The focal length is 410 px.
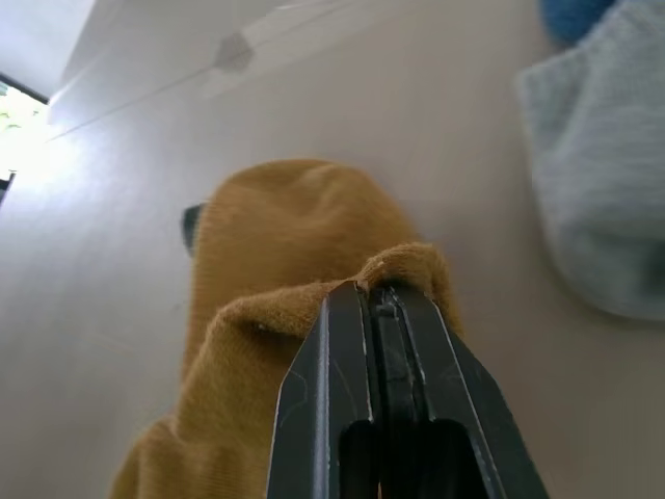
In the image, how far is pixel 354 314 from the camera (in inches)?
2.91

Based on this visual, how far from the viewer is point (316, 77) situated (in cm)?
23.3

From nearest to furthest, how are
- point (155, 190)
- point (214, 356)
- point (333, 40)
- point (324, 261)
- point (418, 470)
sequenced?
point (418, 470) < point (214, 356) < point (324, 261) < point (333, 40) < point (155, 190)

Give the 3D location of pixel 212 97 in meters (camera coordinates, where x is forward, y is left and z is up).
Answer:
(0.304, 0.085, 0.114)

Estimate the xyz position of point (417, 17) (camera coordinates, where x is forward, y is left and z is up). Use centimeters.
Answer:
(20.0, -4.4, 11.5)

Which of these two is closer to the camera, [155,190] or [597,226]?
[597,226]

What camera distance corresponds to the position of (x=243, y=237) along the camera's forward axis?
13.4 centimetres

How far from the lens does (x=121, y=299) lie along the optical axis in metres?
0.281

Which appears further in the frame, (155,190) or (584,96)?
(155,190)

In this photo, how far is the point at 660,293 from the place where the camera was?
102mm

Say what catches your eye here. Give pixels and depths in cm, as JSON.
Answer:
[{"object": "mustard-yellow sock", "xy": [300, 313], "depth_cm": 9.4}]

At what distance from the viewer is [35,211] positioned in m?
0.469

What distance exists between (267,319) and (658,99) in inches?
4.02

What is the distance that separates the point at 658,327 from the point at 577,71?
0.237 feet

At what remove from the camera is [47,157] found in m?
0.522

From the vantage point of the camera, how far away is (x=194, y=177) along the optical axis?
0.277m

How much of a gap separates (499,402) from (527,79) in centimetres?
10.0

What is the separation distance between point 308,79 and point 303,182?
123 millimetres
